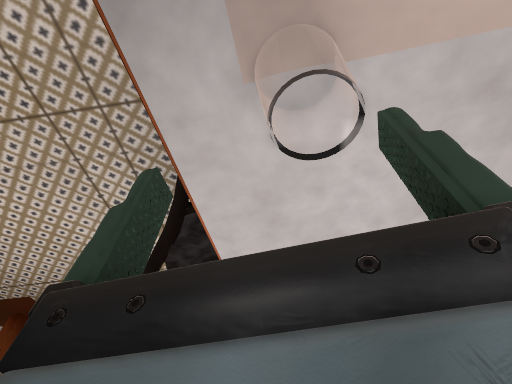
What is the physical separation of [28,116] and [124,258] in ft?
4.20

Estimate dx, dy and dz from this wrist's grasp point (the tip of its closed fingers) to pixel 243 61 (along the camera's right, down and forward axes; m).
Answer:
(-0.016, -0.097, 0.110)

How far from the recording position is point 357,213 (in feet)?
1.32

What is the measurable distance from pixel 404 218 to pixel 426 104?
173mm

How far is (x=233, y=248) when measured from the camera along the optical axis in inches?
17.37

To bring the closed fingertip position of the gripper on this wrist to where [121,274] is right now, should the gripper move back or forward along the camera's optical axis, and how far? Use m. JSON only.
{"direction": "back", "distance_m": 0.042}

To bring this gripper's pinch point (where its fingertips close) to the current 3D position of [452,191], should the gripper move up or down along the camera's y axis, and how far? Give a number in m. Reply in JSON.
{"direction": "down", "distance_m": 0.017}

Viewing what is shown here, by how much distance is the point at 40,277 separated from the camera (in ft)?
5.81

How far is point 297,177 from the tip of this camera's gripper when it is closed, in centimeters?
20.7

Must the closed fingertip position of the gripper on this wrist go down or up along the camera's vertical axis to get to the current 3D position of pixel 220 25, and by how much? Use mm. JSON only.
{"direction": "up", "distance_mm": 118}

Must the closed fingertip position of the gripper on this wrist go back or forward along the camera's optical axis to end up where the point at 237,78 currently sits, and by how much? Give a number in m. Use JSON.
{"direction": "forward", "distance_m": 0.120}

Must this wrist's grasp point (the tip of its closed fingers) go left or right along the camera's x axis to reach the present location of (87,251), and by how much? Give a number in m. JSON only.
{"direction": "left", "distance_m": 0.067}

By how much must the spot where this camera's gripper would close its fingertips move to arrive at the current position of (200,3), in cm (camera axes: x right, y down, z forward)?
(-4.8, -12.9, 8.0)

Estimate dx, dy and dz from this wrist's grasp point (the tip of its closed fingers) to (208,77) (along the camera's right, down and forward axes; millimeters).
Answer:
(-48, -87, 118)

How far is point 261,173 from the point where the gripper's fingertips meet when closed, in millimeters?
196

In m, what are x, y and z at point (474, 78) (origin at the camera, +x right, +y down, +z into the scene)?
(0.207, -0.107, 0.281)

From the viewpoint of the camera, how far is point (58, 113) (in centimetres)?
108.1

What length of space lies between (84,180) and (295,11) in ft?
4.31

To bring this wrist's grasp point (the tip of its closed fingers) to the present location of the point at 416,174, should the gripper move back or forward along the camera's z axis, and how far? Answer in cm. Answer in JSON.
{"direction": "back", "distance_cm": 4.6}

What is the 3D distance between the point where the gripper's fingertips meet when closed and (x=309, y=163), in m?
0.20
